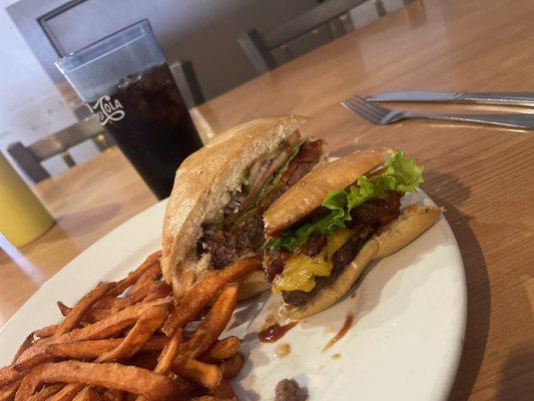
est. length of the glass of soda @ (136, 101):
12 cm
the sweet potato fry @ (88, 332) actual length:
9 cm
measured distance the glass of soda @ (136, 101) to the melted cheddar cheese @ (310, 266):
20 cm
